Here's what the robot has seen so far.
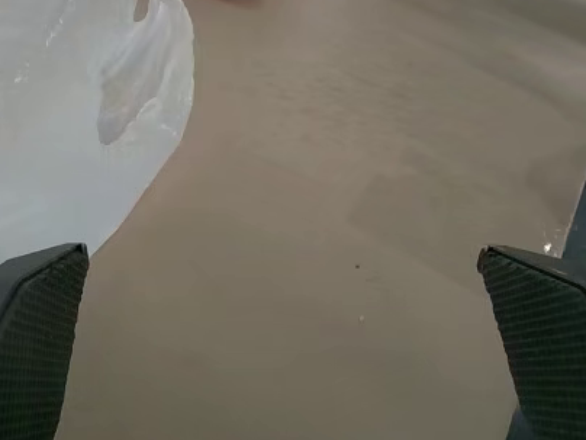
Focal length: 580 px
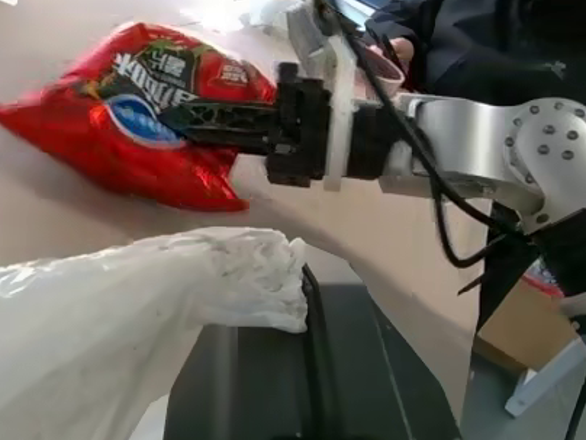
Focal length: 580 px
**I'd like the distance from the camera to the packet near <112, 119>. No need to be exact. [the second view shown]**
12 inches

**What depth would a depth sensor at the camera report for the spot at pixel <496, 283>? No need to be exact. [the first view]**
4 inches

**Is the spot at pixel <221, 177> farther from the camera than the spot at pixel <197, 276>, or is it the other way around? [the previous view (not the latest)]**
The spot at pixel <221, 177>

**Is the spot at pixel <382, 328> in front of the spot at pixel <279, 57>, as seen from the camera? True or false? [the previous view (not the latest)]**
True

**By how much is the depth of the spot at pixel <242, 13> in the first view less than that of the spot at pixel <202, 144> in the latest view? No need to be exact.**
2 inches

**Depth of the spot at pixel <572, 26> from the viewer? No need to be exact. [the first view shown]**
14 inches

